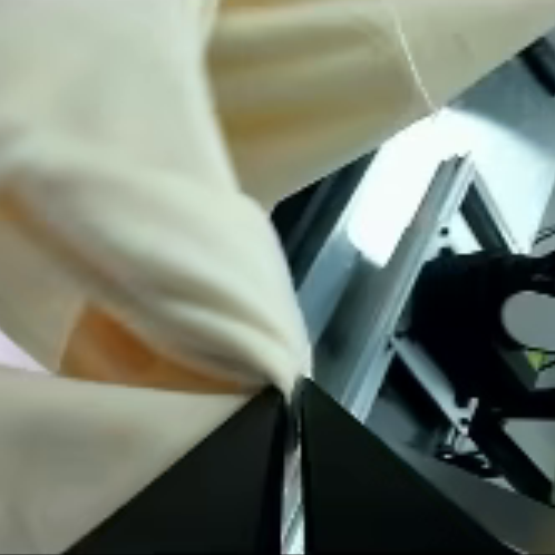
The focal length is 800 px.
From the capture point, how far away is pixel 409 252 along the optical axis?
755 mm

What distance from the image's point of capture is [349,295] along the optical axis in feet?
2.296

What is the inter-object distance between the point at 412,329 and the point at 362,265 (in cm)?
7.2

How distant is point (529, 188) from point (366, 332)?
0.374 m

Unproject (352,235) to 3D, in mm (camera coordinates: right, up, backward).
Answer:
(65, 36, -698)

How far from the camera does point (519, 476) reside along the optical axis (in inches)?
31.74

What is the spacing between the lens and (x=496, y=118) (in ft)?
2.998

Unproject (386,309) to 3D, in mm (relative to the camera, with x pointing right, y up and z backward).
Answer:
(97, -28, -715)

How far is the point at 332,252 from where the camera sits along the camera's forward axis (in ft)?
2.225

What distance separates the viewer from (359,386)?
669 millimetres

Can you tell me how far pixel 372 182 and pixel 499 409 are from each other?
26.3cm

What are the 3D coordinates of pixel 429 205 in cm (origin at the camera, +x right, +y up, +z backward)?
(15.0, 7.1, -79.0)

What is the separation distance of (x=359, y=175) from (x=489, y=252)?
0.133m

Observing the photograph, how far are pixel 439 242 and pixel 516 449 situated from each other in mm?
232

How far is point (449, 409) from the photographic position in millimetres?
748

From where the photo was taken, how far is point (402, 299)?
715 millimetres

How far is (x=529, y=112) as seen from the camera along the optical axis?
3.205 feet

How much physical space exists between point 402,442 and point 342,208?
0.706 ft
